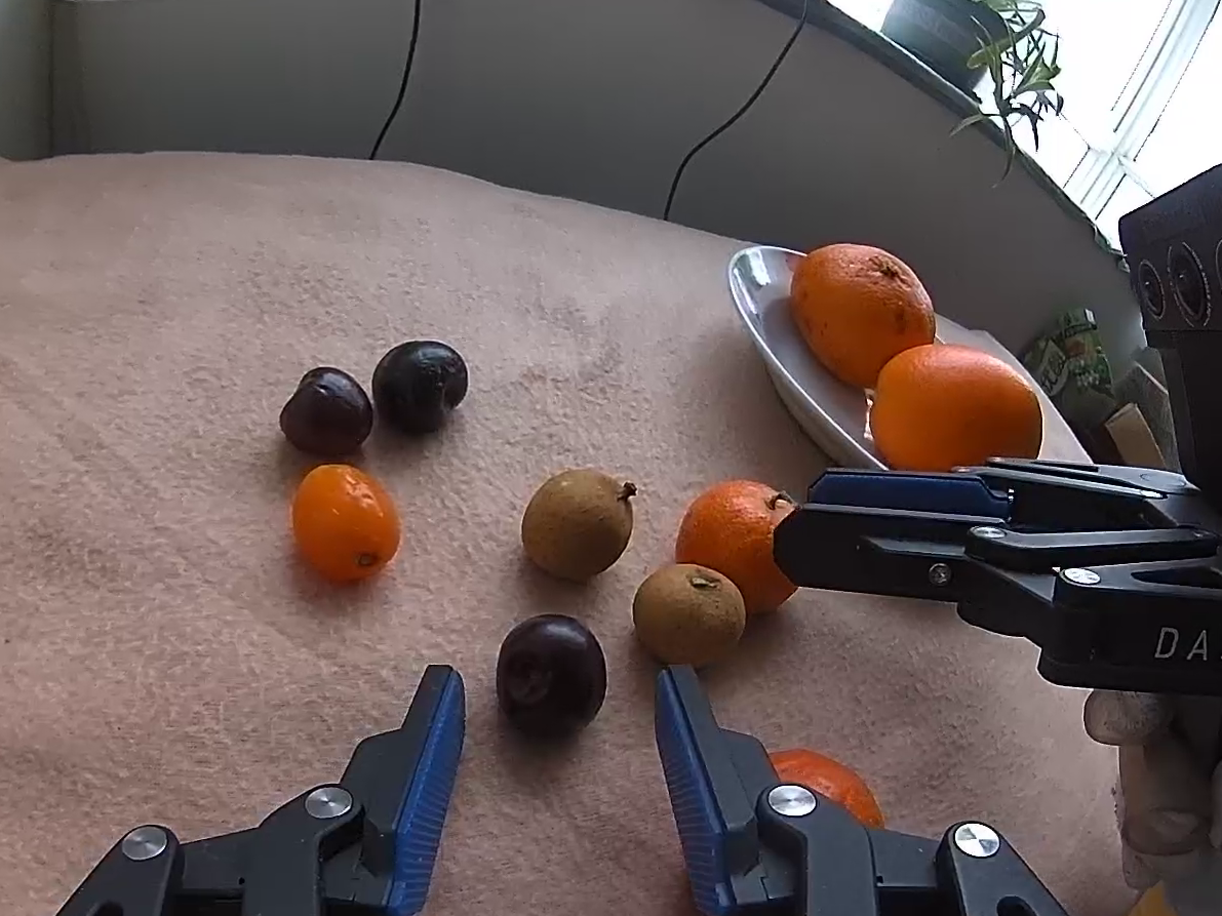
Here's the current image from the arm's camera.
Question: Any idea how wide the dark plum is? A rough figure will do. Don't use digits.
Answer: twenty-two millimetres

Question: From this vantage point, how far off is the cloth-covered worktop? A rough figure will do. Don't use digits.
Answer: one hundred fifty-seven millimetres

